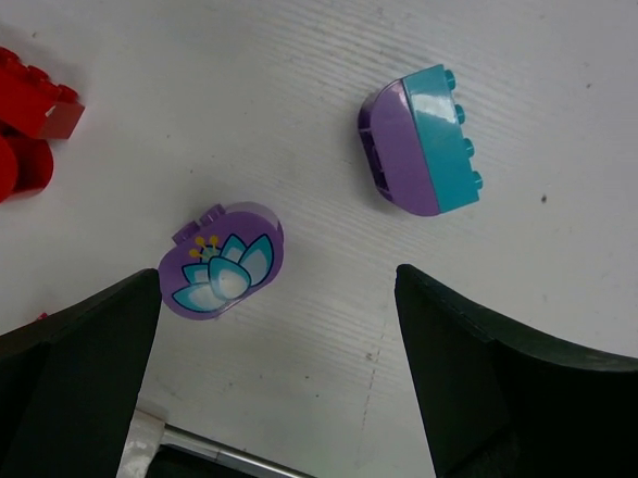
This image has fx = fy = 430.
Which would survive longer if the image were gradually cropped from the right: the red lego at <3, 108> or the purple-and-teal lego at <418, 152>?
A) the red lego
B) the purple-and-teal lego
A) the red lego

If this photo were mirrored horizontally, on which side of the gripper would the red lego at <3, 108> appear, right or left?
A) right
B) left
A) right

